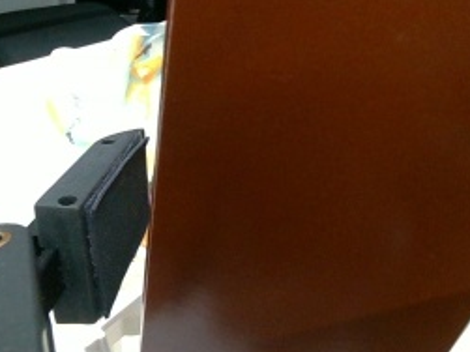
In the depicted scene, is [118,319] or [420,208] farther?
[118,319]

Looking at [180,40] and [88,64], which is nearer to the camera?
[180,40]

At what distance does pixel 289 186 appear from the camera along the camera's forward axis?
6.0cm

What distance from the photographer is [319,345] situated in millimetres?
77

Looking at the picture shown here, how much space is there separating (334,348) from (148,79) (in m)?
0.216

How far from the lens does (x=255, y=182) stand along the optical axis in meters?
0.060

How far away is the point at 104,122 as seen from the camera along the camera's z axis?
0.714 ft

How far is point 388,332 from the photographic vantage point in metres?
0.074

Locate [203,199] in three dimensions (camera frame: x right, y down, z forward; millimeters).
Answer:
(-5, 3, 62)

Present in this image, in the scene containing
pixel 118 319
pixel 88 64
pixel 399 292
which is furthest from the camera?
pixel 88 64

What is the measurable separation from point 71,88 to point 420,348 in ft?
0.729

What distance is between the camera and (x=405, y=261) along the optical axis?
66 mm

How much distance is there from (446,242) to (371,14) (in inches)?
1.49

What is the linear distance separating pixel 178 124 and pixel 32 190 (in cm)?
26.6

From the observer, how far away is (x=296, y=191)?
0.061 meters

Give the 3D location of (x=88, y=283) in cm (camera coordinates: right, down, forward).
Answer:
(-2.5, 1.9, 7.3)

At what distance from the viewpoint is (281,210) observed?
0.205 feet

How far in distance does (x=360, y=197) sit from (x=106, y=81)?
203 millimetres

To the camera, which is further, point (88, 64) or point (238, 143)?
point (88, 64)

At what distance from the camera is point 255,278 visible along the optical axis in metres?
0.070

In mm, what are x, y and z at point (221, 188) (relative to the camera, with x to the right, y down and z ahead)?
(-2, 2, 61)

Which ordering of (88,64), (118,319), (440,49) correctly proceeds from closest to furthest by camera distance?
1. (440,49)
2. (118,319)
3. (88,64)

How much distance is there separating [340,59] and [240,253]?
0.034m
